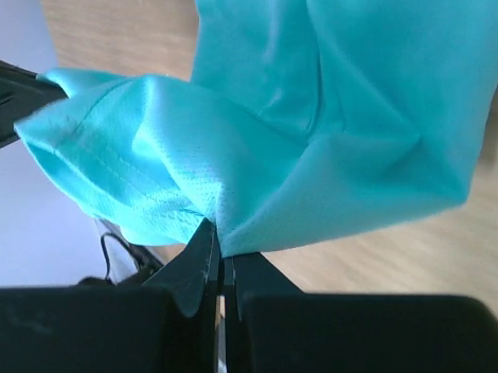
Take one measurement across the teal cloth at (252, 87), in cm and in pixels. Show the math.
Physical size ≈ 21.5 cm
Endpoints: (64, 87), (494, 87)
Size in the image = 494 − 64 = 430 px
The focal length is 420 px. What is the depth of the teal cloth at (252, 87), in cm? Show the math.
Distance from the camera = focal length × physical size ÷ size in the image = 420 × 21.5 ÷ 430 = 21.0 cm
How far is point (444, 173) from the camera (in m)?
0.190
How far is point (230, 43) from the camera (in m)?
0.269
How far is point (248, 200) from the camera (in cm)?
13.6
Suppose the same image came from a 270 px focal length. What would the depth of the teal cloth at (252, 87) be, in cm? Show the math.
Distance from the camera = focal length × physical size ÷ size in the image = 270 × 21.5 ÷ 430 = 13.5 cm
